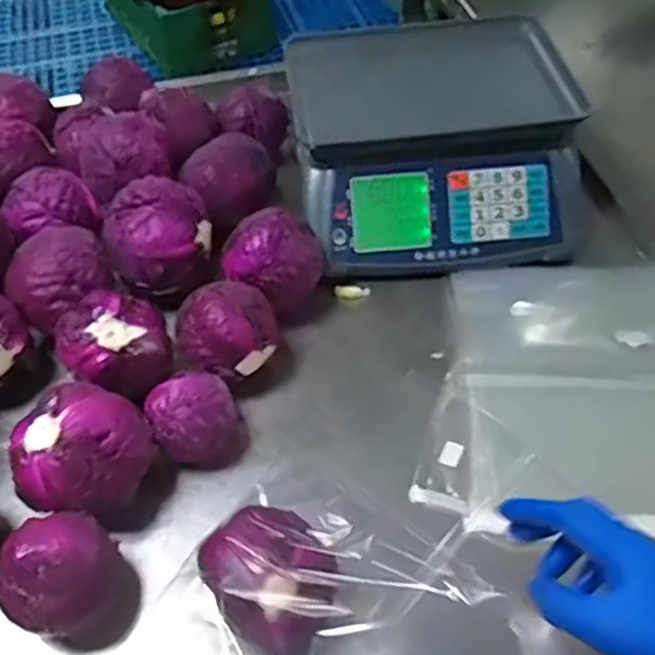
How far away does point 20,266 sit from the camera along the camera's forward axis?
0.704 meters

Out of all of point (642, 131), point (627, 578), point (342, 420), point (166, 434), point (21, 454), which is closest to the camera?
point (627, 578)

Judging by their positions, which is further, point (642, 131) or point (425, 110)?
point (642, 131)

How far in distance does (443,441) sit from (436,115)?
0.541m

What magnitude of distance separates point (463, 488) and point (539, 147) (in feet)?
1.391

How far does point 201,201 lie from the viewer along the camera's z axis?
819mm

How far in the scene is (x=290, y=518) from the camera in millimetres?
548

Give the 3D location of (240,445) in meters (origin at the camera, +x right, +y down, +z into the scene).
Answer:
(-0.089, 0.121, 0.676)

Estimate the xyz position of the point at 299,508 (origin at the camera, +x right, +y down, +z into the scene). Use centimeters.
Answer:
(-2.6, 16.6, 60.7)

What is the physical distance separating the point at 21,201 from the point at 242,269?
28.6 cm

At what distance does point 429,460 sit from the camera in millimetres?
672

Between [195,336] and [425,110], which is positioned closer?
[195,336]

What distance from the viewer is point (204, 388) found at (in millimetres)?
635

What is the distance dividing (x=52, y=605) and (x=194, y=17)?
7.366 feet

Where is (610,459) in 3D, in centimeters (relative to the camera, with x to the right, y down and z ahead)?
(27.4, 13.1, 69.2)

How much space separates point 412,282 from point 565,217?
19.8cm

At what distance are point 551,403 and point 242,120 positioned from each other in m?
0.528

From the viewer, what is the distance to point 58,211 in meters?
0.802

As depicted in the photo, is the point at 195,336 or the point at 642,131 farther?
the point at 642,131

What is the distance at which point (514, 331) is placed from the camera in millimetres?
788

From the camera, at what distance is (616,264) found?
2.879 feet

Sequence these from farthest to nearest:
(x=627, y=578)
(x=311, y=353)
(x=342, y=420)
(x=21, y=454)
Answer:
1. (x=311, y=353)
2. (x=342, y=420)
3. (x=21, y=454)
4. (x=627, y=578)

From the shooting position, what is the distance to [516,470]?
0.672m
